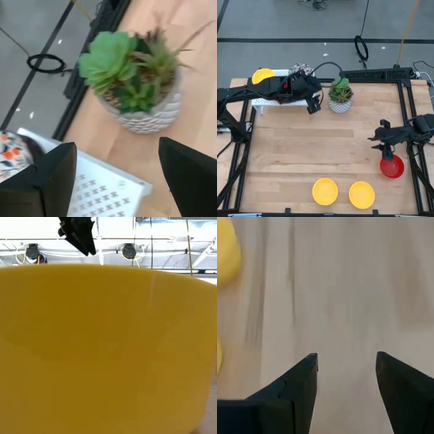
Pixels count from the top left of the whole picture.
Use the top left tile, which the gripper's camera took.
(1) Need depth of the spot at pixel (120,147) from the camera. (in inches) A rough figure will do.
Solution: 15 in
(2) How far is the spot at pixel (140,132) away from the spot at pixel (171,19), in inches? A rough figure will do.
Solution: 11 in
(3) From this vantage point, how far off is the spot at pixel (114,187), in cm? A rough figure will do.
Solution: 24 cm
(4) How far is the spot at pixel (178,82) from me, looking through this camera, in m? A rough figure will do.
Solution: 0.27 m
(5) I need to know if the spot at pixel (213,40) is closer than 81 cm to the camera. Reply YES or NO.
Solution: YES
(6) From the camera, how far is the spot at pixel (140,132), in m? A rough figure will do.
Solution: 0.36 m
